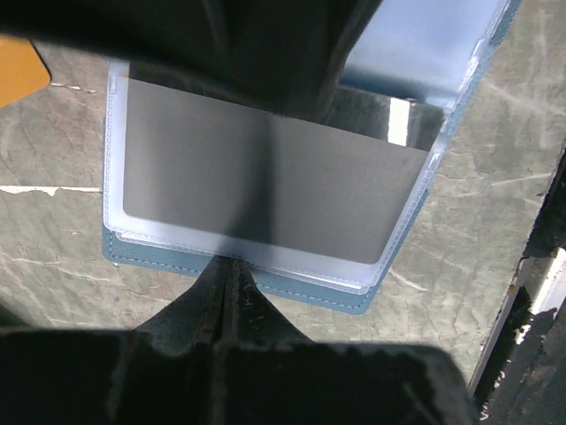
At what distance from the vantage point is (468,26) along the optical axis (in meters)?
0.107

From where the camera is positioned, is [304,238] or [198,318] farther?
[304,238]

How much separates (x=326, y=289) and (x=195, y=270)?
1.92 inches

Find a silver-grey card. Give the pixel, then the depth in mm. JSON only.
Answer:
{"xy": [264, 185], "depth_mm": 123}

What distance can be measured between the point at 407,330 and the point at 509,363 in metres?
0.048

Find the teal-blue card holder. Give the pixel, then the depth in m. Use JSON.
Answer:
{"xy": [339, 291], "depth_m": 0.149}

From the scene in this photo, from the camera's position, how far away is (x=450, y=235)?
14.6cm

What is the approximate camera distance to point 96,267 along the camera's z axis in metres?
0.156

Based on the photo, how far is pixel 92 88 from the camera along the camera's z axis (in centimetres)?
12.0

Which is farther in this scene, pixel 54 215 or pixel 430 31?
pixel 54 215

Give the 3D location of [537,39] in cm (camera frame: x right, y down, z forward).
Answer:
(6.8, -4.7, 11.4)

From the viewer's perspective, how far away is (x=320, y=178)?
0.400ft

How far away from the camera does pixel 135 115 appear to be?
113 mm

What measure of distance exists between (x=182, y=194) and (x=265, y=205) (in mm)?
27

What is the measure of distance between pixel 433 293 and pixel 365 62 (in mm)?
94

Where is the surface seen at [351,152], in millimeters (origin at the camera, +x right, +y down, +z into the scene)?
(19, -17, 118)

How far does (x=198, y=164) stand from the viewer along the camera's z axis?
0.120 metres

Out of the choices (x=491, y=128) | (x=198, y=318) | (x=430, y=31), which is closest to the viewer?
(x=198, y=318)

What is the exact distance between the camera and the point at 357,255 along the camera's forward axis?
0.137m
